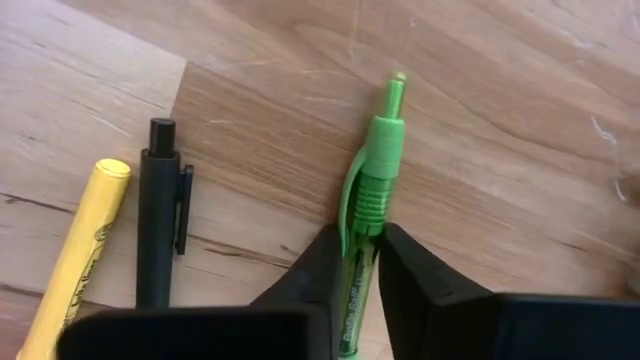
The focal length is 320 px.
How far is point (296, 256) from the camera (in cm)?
10.8
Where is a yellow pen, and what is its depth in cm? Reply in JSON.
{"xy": [107, 183], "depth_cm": 8.9}
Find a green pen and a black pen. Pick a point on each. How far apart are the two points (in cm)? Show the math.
Green pen: at (374, 169), depth ≈ 9.2 cm
Black pen: at (165, 181), depth ≈ 8.9 cm
Difference across the image ≈ 5.8 cm
Depth difference = 9.2 − 8.9 = 0.3 cm
Total distance = √(difference across the image² + depth difference²) = √(5.8² + 0.3²) = 5.8 cm
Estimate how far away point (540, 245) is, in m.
0.12
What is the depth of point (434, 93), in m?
0.09
